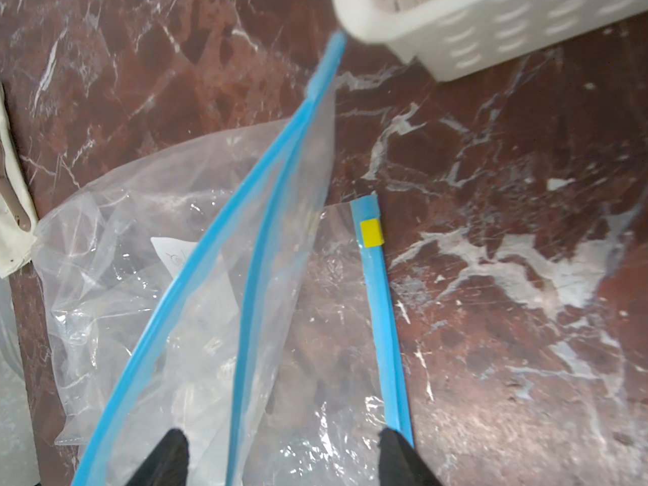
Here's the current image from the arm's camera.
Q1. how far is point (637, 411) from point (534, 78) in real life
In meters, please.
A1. Around 0.133 meters.

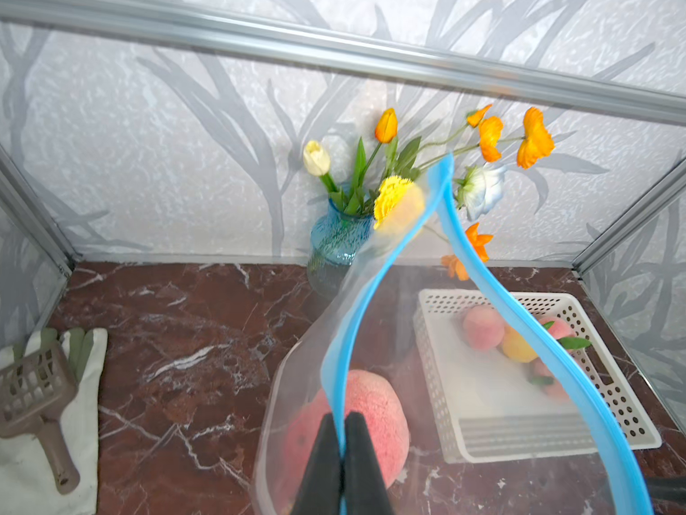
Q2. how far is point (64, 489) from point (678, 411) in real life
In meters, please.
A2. Around 1.084 meters.

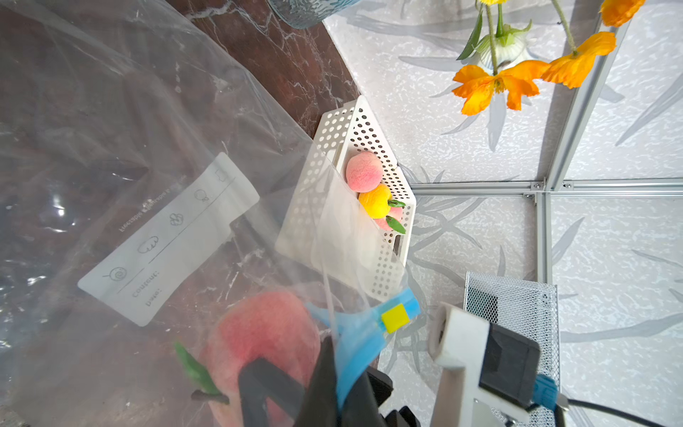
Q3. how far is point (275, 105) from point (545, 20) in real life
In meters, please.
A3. Around 0.428 meters.

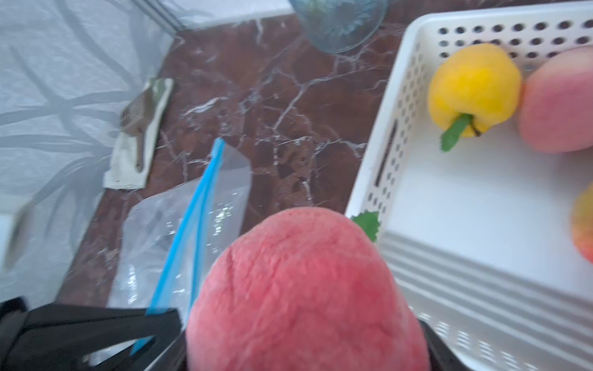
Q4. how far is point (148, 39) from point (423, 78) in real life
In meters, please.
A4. Around 0.681 meters.

